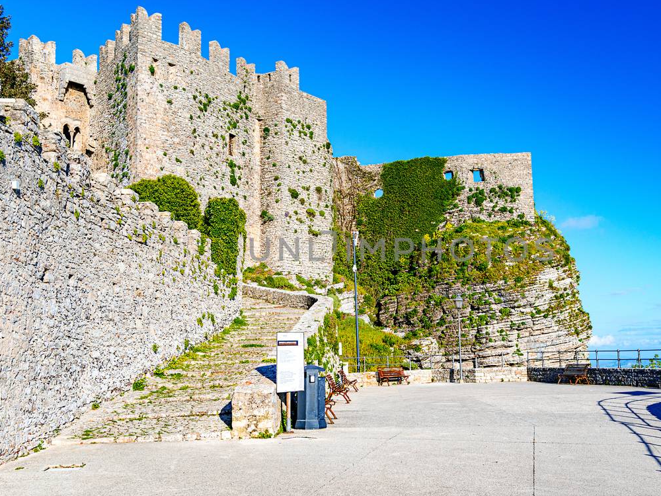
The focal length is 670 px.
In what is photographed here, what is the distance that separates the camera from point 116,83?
3361 centimetres

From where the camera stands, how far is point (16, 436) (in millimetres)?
9528

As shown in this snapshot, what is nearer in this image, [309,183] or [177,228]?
[177,228]

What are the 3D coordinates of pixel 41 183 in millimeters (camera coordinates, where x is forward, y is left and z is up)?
(10788, 4418, 994)

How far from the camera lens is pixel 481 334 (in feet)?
114

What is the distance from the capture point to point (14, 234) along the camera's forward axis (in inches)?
384

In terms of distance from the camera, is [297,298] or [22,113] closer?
[22,113]

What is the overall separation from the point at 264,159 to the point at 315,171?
126 inches

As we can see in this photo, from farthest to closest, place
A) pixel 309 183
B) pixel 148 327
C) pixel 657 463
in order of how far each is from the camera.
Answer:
pixel 309 183, pixel 148 327, pixel 657 463

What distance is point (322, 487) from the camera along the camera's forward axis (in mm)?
7424

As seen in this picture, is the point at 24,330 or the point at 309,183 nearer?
the point at 24,330

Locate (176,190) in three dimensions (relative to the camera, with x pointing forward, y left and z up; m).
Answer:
(30.68, 6.82, 2.56)

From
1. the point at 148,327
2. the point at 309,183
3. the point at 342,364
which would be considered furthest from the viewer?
the point at 309,183

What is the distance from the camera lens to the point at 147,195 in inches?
1191

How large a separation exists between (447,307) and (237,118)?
1529 cm

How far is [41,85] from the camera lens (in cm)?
3405

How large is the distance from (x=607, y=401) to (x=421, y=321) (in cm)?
1999

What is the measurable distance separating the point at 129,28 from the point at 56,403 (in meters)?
26.4

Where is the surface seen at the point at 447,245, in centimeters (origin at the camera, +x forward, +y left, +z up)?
(3985, -712, 18)

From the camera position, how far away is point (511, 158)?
143 feet

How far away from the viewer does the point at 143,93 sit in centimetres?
3227

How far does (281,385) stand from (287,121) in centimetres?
2815

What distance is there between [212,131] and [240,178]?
9.66ft
